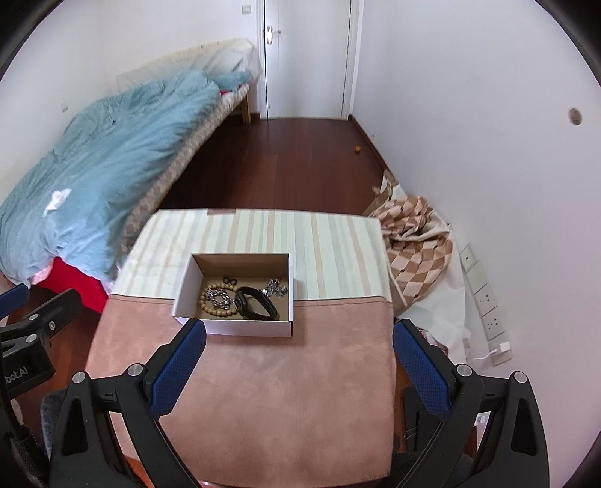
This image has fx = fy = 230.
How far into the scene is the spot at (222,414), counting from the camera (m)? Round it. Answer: Approximately 0.27 meters.
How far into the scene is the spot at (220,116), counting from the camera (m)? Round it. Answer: Approximately 1.15 meters.
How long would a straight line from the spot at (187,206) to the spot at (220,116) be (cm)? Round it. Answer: Approximately 58 centimeters.
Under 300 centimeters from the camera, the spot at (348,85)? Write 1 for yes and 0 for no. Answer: 1
